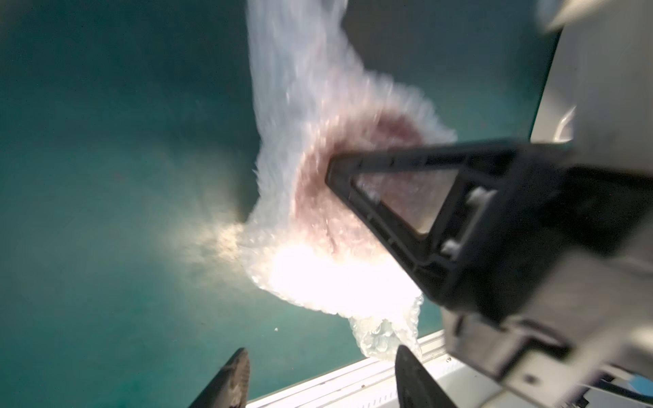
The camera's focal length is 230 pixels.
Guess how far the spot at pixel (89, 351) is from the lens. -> 0.174 meters
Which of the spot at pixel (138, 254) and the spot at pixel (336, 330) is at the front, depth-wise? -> The spot at pixel (138, 254)
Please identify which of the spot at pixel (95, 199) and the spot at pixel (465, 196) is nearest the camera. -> The spot at pixel (465, 196)
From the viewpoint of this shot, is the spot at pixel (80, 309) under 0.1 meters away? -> No
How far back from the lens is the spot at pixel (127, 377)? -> 0.196 meters
